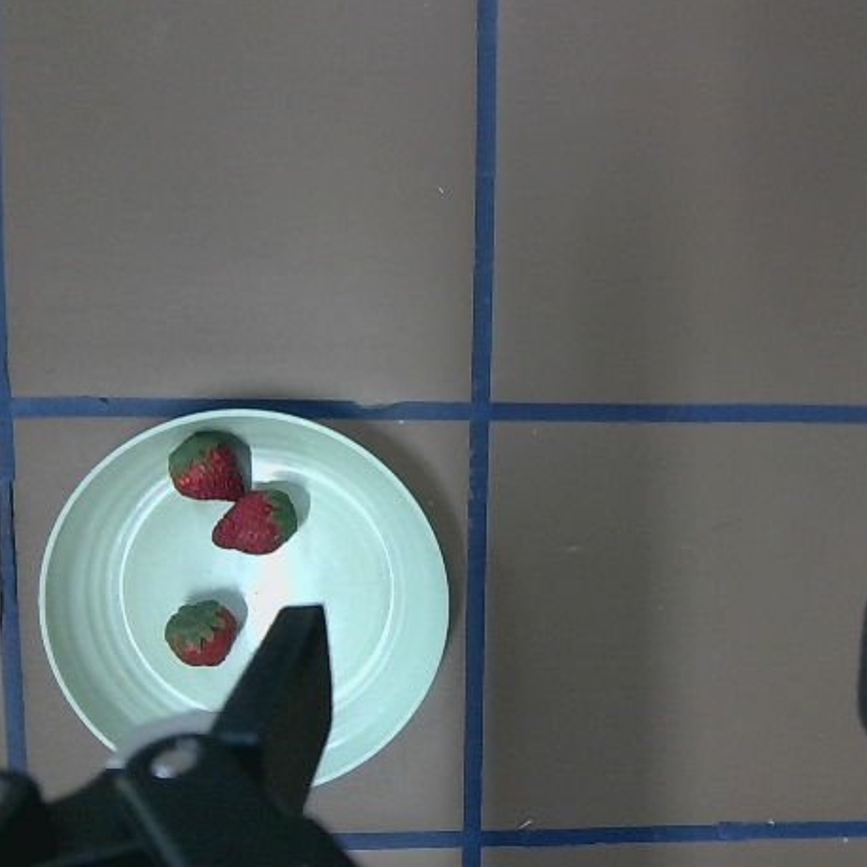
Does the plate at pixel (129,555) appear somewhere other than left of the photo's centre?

No

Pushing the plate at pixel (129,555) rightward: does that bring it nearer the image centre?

Yes

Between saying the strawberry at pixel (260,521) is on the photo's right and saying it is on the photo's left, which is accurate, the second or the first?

The second

